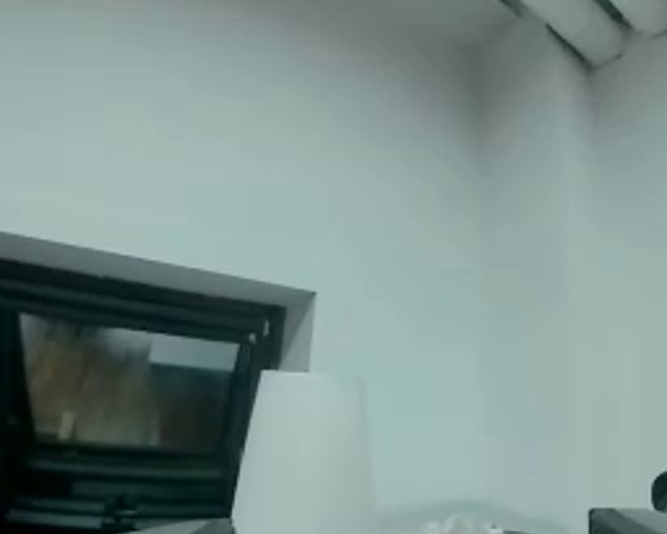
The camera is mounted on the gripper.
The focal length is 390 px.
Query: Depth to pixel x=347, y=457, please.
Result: 34.8 cm
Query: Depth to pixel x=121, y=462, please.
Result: 133.7 cm
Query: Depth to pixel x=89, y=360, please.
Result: 131.4 cm
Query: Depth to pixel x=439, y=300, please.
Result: 116.2 cm
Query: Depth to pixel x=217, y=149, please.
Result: 100.2 cm
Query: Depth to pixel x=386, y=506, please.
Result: 94.3 cm
